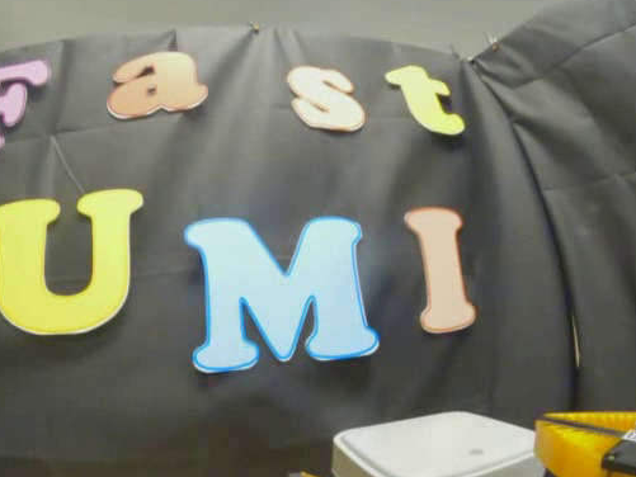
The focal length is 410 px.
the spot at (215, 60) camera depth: 1.060 m.
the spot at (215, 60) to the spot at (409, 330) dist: 0.967 m.
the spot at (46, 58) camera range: 0.895 m.
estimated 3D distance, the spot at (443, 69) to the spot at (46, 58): 1.359 m.
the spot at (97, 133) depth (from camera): 0.871 m.
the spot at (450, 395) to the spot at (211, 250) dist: 0.705 m.
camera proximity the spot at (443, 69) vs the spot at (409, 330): The spot at (409, 330).
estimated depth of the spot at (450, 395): 0.923 m.
